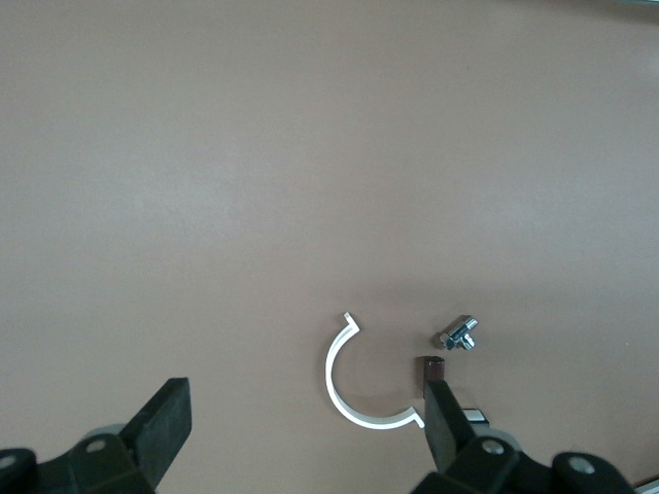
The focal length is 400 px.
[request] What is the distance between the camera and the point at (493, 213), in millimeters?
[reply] about 593 millimeters
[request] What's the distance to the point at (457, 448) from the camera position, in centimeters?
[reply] about 11.4 centimeters
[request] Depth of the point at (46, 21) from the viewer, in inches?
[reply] about 21.7 inches
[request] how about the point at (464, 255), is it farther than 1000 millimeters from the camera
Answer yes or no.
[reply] no
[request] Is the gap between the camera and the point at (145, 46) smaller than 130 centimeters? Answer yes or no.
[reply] yes
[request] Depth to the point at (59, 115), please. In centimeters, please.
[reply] about 55.8 centimeters
